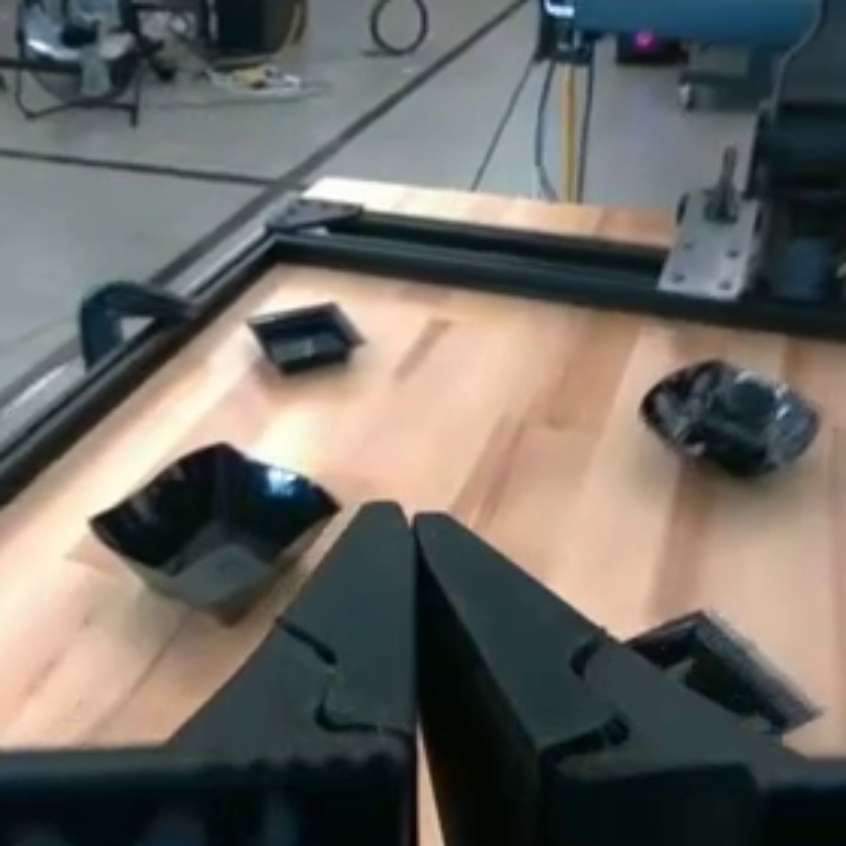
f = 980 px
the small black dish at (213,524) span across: 7.6 centimetres
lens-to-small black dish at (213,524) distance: 46.5 centimetres
